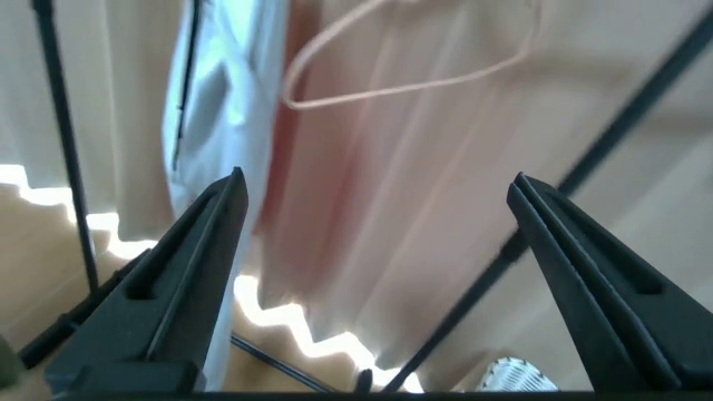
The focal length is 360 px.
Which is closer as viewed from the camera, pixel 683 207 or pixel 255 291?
pixel 683 207

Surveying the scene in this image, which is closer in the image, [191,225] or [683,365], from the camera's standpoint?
[683,365]

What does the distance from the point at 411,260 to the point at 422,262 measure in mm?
26

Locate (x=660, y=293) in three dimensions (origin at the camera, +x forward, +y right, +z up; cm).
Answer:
(9.0, 7.7, -2.2)

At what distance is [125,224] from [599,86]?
1189 millimetres

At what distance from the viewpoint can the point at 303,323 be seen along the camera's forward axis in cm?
103.9

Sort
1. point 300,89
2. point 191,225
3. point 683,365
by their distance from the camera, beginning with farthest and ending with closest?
point 300,89 > point 191,225 > point 683,365

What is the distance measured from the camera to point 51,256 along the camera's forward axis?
96.1cm

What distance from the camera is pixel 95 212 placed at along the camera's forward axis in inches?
39.86

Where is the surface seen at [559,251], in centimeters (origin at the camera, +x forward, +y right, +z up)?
(11.0, 6.3, -1.5)

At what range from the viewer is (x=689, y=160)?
0.561 meters

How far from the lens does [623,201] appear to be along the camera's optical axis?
2.051ft

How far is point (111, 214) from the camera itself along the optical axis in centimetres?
103.6

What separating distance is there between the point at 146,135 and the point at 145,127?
0.019 m

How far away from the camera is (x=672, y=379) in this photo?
72 mm

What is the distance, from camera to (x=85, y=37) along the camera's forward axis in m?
0.691

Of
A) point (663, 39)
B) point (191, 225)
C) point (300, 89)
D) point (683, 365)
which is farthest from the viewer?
point (300, 89)

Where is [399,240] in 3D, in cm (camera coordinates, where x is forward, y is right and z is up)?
(79.8, 9.9, -8.0)

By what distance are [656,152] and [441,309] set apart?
1.821 ft

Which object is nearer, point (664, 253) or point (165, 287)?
point (165, 287)

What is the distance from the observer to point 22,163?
93.9 cm

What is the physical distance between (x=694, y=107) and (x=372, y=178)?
508mm

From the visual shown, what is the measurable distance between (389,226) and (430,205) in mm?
109
